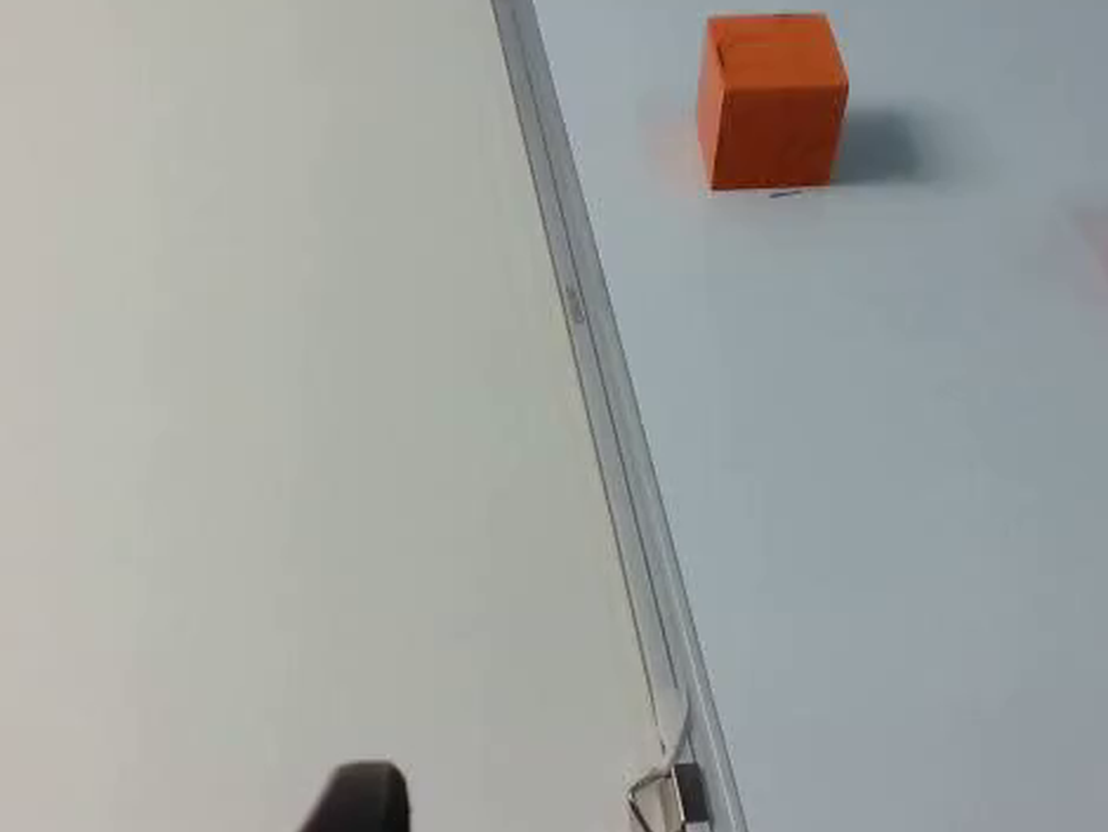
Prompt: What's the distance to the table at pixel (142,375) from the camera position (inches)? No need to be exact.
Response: The table at pixel (142,375) sits about 21 inches away.

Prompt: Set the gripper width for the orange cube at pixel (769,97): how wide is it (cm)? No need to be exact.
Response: Probably around 6 centimetres.

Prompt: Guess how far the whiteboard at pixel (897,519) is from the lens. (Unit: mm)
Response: Roughly 493 millimetres.

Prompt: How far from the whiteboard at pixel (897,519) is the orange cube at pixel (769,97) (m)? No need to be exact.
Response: About 0.18 metres.

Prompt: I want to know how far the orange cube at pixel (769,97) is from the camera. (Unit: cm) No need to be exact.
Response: 57 centimetres.

